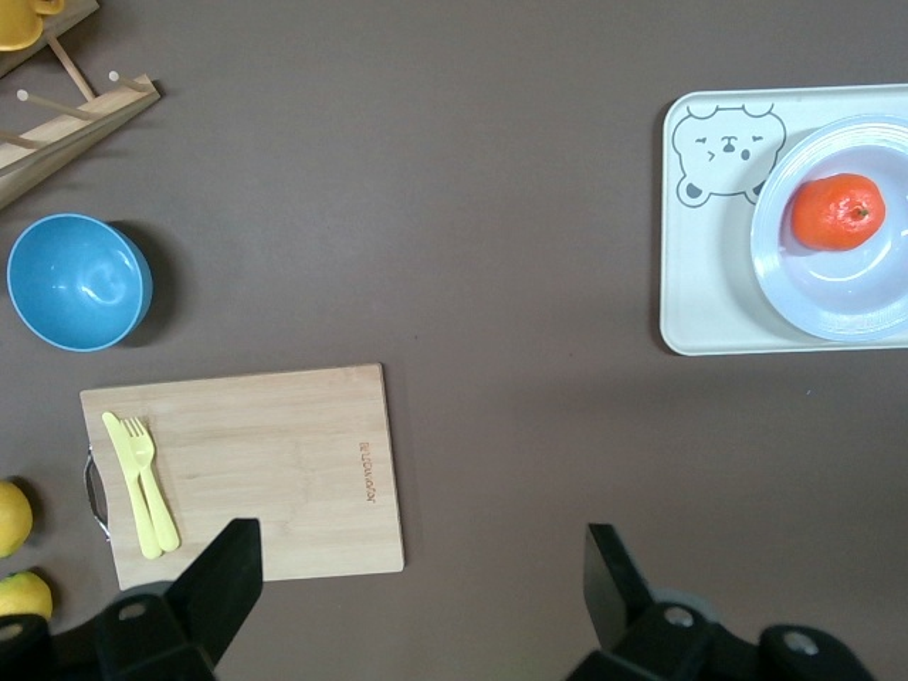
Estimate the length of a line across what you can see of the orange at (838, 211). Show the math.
True size ≈ 7.1 cm
Edges: (838, 175), (838, 250)
Size in the image = 250 − 175 = 75 px
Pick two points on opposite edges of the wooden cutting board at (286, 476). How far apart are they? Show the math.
True size ≈ 32.2 cm
Edges: (105, 493), (392, 467)
Size in the image = √((392 − 105)² + (493 − 467)²) = 288 px
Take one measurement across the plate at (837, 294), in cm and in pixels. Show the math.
True size ≈ 21.7 cm
Edges: (829, 125), (829, 339)
Size in the image = 339 − 125 = 214 px
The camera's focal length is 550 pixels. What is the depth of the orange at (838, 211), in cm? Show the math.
Depth = focal length × true size / size in the image = 550 × 7.1 / 75 = 52.1 cm
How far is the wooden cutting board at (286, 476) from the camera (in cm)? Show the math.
Depth = focal length × true size / size in the image = 550 × 32.2 / 288 = 61.5 cm
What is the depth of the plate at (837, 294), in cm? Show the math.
Depth = focal length × true size / size in the image = 550 × 21.7 / 214 = 55.8 cm
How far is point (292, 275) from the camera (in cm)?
58.2
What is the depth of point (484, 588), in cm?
63.4
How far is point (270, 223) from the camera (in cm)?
57.4
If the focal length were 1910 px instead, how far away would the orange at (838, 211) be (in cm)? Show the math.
Depth = focal length × true size / size in the image = 1910 × 7.1 / 75 = 180.8 cm
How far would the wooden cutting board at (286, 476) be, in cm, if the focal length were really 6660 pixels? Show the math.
Depth = focal length × true size / size in the image = 6660 × 32.2 / 288 = 744.6 cm
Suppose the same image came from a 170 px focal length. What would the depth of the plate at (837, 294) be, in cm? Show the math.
Depth = focal length × true size / size in the image = 170 × 21.7 / 214 = 17.2 cm
